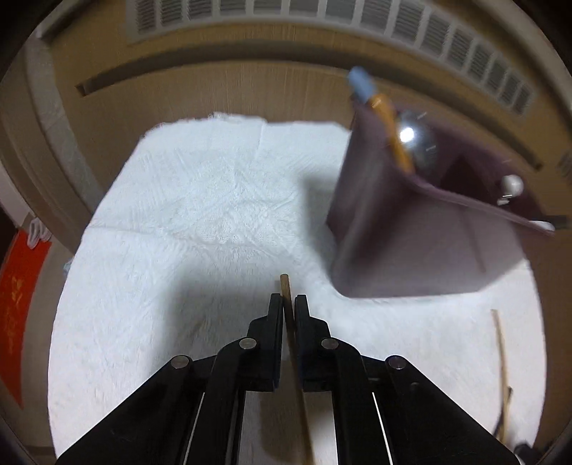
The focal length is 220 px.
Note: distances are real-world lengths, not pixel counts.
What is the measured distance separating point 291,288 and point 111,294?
143 millimetres

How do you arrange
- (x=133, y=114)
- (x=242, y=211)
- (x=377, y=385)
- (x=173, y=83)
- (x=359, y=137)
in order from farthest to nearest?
(x=133, y=114), (x=173, y=83), (x=242, y=211), (x=359, y=137), (x=377, y=385)

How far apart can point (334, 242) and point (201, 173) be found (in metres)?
0.145

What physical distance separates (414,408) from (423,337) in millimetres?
117

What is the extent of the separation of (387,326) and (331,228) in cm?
8.8

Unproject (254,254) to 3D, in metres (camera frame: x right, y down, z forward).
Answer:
(-0.024, 0.009, 0.160)

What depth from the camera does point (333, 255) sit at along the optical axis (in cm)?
16.5

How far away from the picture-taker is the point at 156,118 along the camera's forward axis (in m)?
0.248

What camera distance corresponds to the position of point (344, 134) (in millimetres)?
255

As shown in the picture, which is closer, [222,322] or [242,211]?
[222,322]

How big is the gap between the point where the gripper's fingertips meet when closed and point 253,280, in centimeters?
3.1

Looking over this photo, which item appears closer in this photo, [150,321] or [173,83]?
[150,321]

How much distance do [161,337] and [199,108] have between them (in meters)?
0.276

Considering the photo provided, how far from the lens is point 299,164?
0.720ft

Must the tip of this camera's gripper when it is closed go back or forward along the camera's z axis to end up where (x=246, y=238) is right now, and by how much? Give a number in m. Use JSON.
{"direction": "forward", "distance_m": 0.036}

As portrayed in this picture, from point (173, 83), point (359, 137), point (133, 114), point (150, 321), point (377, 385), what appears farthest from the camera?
point (133, 114)

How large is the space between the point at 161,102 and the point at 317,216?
273 millimetres

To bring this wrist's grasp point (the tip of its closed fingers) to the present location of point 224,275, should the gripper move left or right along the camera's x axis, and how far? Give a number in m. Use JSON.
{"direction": "left", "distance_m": 0.044}

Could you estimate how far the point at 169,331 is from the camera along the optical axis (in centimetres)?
12.3

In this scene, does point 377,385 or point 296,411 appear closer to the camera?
point 377,385

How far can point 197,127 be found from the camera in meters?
0.242

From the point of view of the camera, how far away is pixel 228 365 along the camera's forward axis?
0.218 ft

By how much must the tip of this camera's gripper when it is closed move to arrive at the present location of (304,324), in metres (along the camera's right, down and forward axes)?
(0.008, 0.002, -0.038)

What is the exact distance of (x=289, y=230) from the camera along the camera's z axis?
174 millimetres

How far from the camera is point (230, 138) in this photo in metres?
0.234

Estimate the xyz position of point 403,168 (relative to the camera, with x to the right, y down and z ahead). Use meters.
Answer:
(0.041, -0.026, 0.066)

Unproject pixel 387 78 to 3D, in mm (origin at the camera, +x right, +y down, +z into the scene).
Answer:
(123, -201, 194)
